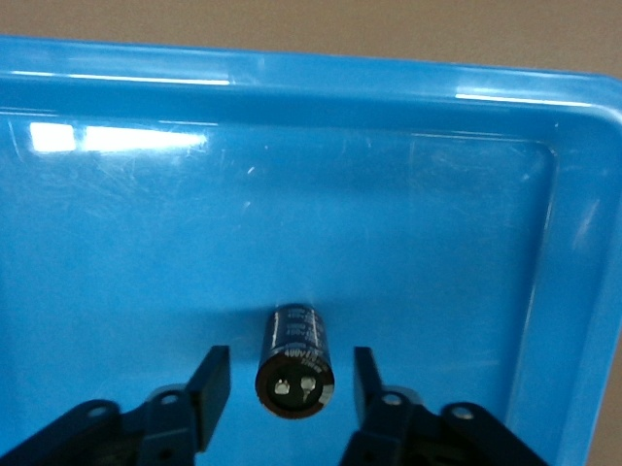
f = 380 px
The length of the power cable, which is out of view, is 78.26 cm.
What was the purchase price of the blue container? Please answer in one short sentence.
The price of the blue container cannot be determined from the photo.
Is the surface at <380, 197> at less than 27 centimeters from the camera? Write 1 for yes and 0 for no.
1
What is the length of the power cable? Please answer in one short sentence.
The power cable is 78.26 cm long.
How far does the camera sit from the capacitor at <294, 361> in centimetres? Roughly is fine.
14 centimeters
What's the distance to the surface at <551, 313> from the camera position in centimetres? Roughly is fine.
18 centimeters
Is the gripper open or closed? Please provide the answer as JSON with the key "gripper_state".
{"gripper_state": "open"}
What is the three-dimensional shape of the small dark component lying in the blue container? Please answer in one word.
Cylinder
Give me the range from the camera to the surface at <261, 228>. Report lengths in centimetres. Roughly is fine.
17 centimeters
